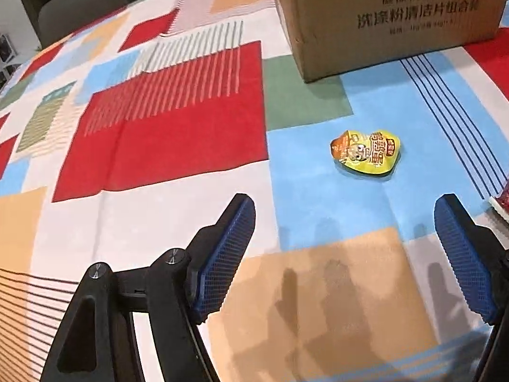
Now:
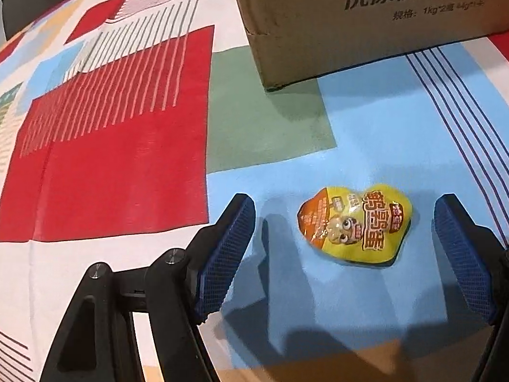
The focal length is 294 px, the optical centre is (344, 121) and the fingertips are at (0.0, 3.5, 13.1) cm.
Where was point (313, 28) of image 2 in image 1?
[338, 41]
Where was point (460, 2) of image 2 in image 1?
[436, 21]
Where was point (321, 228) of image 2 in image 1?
[344, 153]
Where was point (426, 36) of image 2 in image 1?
[413, 46]
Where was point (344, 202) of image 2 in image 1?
[358, 137]
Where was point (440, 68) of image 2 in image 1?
[423, 67]
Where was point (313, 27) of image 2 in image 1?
[338, 40]
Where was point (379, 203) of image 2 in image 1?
[379, 137]
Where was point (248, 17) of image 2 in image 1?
[298, 36]
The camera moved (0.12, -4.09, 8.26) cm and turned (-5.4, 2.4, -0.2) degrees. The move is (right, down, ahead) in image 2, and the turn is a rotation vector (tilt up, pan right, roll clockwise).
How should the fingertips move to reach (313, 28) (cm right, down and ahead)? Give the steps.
Same point in image 1: (338, 41)
Lens distortion: small
Corrected for the turn = (338, 41) rotated by (5.4, -2.4, 0.2) degrees = (326, 10)
Shift in y = 10 - 28 = -18 px
Pixels from centre = 10 - 121 = -111 px
Depth = (focal length * move down - pixels from centre * move ahead) / shift = (294 * (-4.09) - (-111) * 8.26) / (-18) = (-1202.46 - (-916.86)) / (-18) = -285.6 / (-18) = 15.9 cm
Right of the camera ≈ -1.7 cm
Down from the camera ≈ -5.3 cm
From the fingertips = (right, down, depth) - fingertips = (-1.7, -5.3, 15.9) - (0.0, 3.5, 13.1) = (-1.7, -8.8, 2.8) cm
Between the fingers? no
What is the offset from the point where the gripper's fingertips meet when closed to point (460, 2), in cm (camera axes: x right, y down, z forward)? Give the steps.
Same point in image 1: (436, 21)
Lens distortion: too large to triangulate
Depth by eye ≈ 17.0 cm
Right of the camera ≈ 7.6 cm
Down from the camera ≈ -7.7 cm
From the fingertips = (right, down, depth) - fingertips = (7.6, -7.7, 17.0) - (0.0, 3.5, 13.1) = (7.6, -11.2, 3.9) cm
Between the fingers? no
